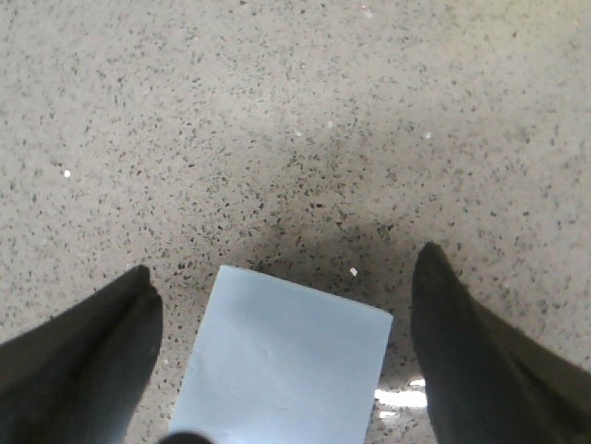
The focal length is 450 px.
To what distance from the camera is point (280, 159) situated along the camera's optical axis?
0.214 metres

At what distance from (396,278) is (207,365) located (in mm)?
93

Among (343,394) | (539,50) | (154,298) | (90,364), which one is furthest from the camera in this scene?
(539,50)

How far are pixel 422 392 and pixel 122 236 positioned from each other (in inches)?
5.90

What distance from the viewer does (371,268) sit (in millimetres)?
201

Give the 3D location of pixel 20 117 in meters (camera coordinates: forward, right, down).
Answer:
(0.229, -0.138, -0.042)

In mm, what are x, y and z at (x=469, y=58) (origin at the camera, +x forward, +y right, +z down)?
(216, 82, -68)

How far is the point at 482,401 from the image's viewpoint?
8.0cm

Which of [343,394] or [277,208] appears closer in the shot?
[343,394]

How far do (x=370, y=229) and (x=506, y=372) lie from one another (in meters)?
0.130

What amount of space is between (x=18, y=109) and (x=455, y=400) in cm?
23.7

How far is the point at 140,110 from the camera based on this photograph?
225mm

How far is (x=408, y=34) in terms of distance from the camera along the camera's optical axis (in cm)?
22.1

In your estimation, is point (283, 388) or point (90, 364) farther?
point (283, 388)

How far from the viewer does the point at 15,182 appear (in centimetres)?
22.3

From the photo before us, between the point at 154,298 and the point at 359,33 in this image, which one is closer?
the point at 154,298

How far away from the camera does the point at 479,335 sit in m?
0.084

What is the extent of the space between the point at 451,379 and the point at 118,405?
6.6 cm

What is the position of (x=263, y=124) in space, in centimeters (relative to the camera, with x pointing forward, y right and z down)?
(21.8, -1.6, -3.7)

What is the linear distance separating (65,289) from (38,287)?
0.013m

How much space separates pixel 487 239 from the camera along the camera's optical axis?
0.199 meters

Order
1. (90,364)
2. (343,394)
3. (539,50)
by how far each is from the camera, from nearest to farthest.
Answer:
(90,364), (343,394), (539,50)

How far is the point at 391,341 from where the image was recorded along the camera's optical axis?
19.4cm
